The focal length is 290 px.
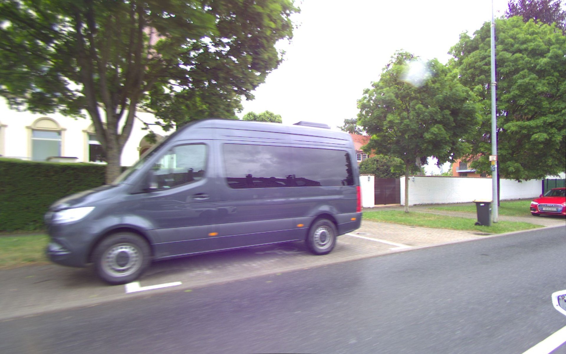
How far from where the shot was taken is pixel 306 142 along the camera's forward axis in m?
6.03

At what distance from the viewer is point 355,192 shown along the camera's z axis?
660cm

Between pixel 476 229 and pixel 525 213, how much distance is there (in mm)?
8102

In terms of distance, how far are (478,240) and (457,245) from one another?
109cm

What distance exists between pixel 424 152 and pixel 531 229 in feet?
14.9

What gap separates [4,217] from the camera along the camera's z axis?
9.39 meters

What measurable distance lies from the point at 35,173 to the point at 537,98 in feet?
71.3

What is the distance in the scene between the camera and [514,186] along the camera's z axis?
28724 millimetres

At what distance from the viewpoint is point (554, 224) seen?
1065 cm

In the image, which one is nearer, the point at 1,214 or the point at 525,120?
the point at 1,214

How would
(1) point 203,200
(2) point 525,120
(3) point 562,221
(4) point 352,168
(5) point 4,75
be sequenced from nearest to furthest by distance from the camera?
(1) point 203,200 < (4) point 352,168 < (5) point 4,75 < (3) point 562,221 < (2) point 525,120

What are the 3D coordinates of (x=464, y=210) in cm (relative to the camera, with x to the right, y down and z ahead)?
(969, 164, 1567)

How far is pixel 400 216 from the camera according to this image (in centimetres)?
1192

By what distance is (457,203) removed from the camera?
782 inches

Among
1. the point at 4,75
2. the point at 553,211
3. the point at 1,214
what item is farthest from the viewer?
the point at 553,211

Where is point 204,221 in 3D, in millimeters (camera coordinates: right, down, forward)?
(-1328, 673, 4784)

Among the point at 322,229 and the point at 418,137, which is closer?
the point at 322,229

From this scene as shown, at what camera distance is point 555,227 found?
10.1 meters

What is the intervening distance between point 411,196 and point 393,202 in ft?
4.10

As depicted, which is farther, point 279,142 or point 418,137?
point 418,137

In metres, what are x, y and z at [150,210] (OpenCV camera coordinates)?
(-2.04, 0.46, 4.41)

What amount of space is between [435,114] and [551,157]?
891 centimetres

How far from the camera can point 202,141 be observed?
16.2 ft
